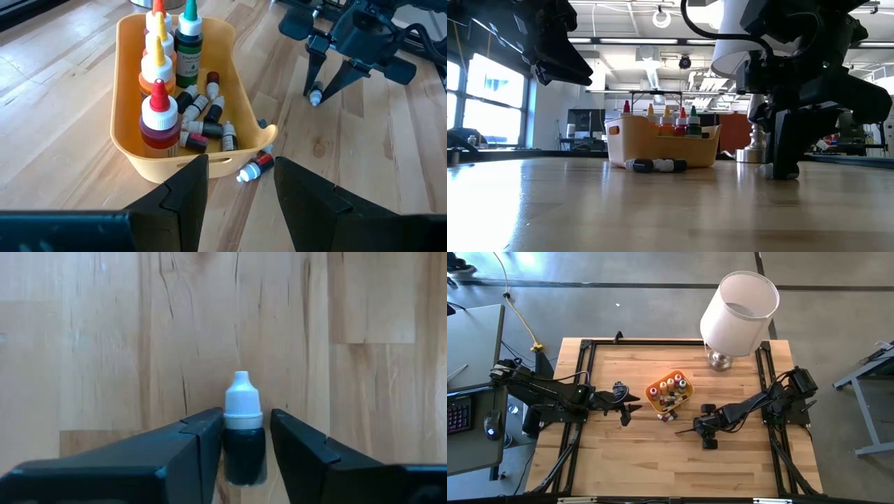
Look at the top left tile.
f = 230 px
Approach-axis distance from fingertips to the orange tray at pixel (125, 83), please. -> About 5.2 inches
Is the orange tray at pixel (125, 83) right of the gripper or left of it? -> Left
